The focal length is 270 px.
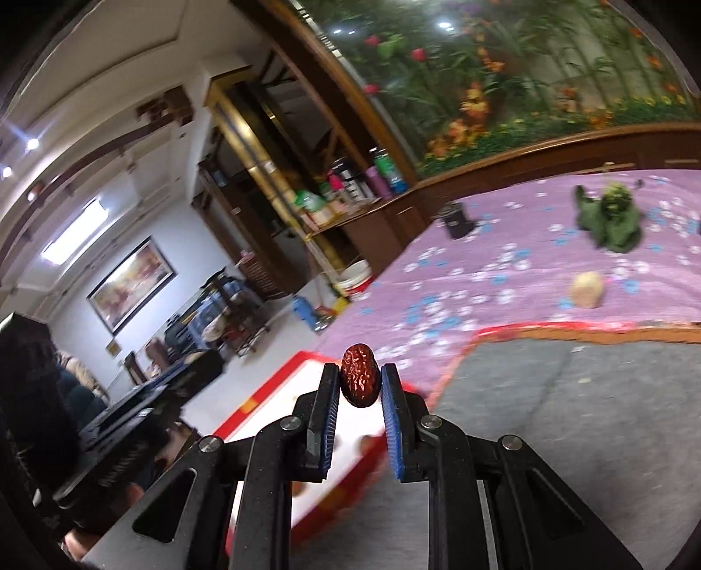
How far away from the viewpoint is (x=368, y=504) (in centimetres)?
18.6

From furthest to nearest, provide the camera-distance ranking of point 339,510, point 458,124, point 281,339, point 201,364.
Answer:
point 281,339
point 458,124
point 339,510
point 201,364

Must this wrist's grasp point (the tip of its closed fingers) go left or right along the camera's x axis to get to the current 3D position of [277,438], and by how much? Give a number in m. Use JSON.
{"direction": "left", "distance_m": 0.024}

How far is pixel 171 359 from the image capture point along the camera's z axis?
3.776 meters

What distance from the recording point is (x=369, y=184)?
1.673 meters

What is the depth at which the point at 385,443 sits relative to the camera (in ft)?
0.743

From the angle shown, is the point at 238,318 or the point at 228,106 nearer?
the point at 228,106

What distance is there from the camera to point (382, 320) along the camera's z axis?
1.479ft

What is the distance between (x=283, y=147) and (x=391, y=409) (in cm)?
249.7

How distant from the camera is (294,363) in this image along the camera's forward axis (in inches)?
17.70

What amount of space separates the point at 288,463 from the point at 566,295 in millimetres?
325

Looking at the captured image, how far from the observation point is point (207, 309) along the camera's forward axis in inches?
124.85

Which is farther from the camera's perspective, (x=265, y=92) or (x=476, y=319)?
(x=265, y=92)

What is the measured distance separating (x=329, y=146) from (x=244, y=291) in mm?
2256

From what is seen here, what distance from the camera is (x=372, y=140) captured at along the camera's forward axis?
155.7cm

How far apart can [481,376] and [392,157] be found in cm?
148.3

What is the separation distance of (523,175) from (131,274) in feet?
18.812

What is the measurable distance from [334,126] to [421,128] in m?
0.566

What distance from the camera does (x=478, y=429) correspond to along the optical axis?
19.6cm

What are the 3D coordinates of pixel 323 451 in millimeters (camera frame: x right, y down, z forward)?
(-10, 44, 70)

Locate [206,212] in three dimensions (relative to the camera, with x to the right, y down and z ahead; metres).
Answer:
(-2.977, -1.749, 4.523)

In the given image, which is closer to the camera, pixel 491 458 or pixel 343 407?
pixel 491 458

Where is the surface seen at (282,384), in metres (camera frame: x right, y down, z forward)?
(-0.128, 0.141, 0.432)

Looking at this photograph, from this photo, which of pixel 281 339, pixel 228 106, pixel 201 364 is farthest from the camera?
pixel 281 339

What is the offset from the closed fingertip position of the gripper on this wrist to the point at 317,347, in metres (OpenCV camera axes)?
(-0.072, 0.047, 0.351)

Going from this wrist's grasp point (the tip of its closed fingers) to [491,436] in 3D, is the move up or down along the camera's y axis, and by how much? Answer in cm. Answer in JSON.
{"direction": "down", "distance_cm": 7.5}

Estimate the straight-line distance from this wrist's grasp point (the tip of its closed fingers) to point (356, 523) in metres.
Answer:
0.161
